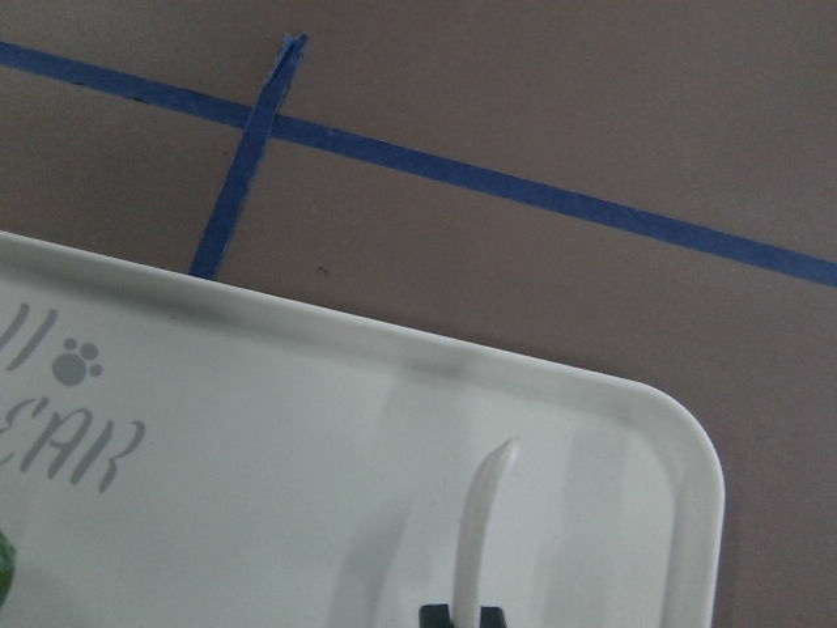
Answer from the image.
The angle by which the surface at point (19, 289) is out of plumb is 87°.
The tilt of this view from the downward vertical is 15°.
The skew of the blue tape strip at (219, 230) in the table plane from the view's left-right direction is 75°.
